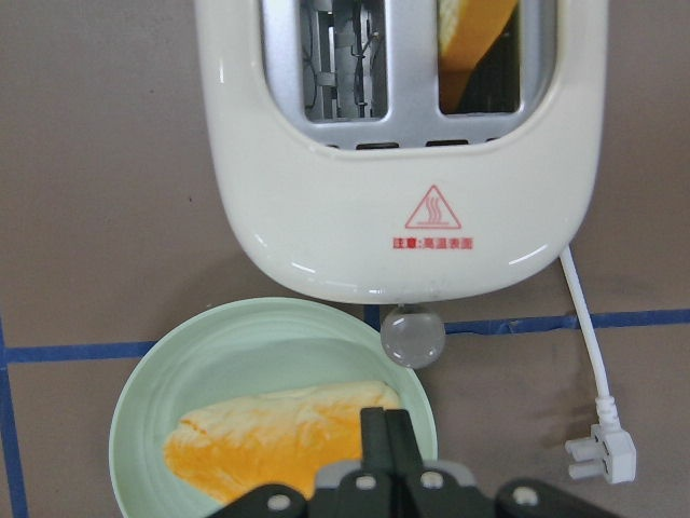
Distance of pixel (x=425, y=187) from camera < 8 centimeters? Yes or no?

No.

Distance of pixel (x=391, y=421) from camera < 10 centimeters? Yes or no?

No.

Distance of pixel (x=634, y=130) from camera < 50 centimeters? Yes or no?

Yes.

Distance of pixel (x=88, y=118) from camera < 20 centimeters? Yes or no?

No.

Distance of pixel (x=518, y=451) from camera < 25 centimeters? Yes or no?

No.

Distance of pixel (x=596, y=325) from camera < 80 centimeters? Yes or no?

Yes.

